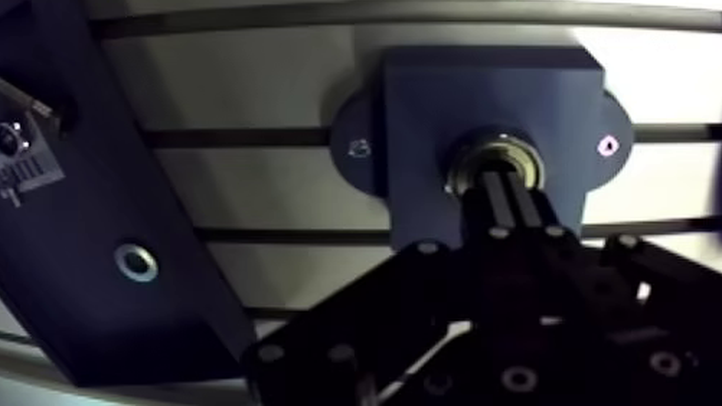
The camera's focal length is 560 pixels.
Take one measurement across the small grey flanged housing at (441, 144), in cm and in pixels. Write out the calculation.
Actual size ≈ 11.7 cm
Endpoints: (332, 153), (631, 130)
Size in pixels = sqrt((631 - 332)^2 + (153 - 130)^2) = 300 px
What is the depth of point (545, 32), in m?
0.197
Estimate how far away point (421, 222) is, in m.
0.204
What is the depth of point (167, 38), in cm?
19.9
